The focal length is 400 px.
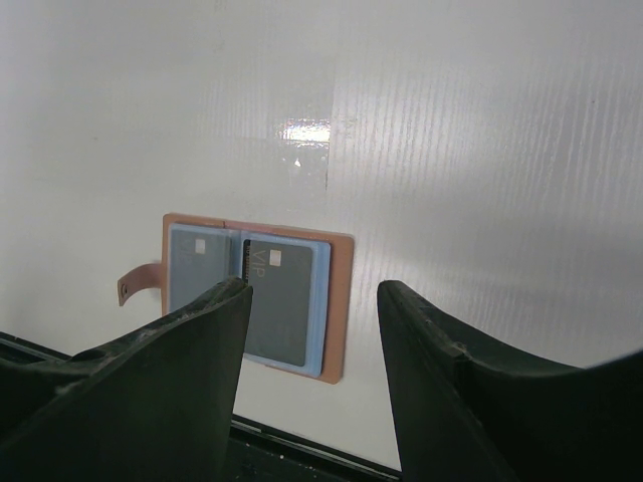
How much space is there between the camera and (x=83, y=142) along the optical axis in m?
0.344

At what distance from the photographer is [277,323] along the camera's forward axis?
0.928 ft

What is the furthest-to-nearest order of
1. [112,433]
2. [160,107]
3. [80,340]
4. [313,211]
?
[80,340]
[160,107]
[313,211]
[112,433]

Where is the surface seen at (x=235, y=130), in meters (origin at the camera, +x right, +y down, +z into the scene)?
(-0.061, -0.079, 0.288)

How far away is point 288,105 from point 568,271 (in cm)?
20.1

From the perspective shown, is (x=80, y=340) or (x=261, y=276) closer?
(x=261, y=276)

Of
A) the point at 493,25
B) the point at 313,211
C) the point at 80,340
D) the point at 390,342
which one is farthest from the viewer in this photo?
the point at 80,340

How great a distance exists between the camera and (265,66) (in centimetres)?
27.4

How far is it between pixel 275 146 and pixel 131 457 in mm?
237

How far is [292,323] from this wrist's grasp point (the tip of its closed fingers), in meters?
0.137

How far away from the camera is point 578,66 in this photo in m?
0.208

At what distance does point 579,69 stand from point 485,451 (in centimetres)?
22.3

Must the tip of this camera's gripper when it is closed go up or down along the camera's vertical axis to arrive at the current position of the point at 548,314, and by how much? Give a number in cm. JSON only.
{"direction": "down", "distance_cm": 2.6}

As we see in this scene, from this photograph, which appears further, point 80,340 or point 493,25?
point 80,340

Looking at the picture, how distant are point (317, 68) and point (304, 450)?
276mm

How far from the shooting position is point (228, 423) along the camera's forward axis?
11.9 cm

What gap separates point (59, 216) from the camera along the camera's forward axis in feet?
1.199

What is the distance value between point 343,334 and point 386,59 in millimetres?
181

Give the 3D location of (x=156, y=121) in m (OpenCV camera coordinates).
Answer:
(-0.130, -0.093, 0.313)

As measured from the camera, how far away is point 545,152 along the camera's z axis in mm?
218

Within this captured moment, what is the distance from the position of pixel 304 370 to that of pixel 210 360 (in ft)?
0.636

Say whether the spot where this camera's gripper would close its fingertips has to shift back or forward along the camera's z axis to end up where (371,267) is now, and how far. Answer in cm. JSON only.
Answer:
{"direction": "forward", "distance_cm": 11.2}

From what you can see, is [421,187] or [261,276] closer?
[421,187]

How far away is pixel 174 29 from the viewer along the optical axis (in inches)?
11.73

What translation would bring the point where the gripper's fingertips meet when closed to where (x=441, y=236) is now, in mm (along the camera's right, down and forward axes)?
(78, -20, 94)

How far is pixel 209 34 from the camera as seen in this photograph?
287 millimetres

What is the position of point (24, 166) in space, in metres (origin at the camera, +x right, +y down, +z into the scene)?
(-0.284, -0.069, 0.376)
